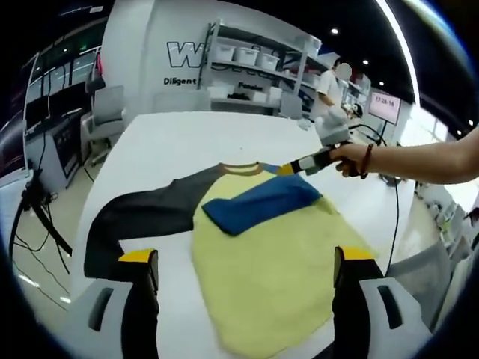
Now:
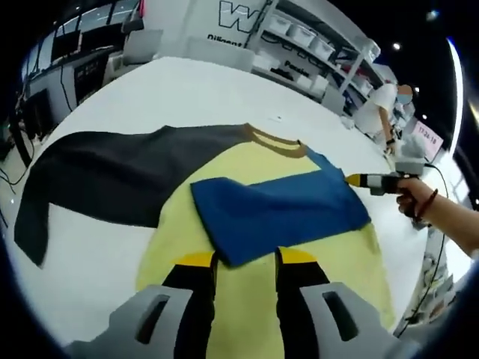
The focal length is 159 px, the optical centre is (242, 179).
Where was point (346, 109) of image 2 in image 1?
[305, 107]
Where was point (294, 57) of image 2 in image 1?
[245, 77]
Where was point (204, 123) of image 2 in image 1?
[194, 170]
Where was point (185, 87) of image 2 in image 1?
[169, 145]
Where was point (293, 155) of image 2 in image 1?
[254, 173]
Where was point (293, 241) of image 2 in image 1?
[266, 219]
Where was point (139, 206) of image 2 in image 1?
[179, 223]
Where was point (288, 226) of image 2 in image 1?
[258, 212]
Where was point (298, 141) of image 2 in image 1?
[257, 162]
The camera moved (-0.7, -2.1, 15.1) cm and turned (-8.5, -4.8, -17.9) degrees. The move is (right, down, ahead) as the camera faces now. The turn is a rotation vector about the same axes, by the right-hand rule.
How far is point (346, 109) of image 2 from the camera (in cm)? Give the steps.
Same point in image 1: (305, 107)
Lens distortion: too large to triangulate
Estimated depth: about 256.1 cm
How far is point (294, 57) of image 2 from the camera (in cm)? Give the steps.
Same point in image 1: (245, 77)
Lens distortion: too large to triangulate
Estimated depth: about 196.6 cm
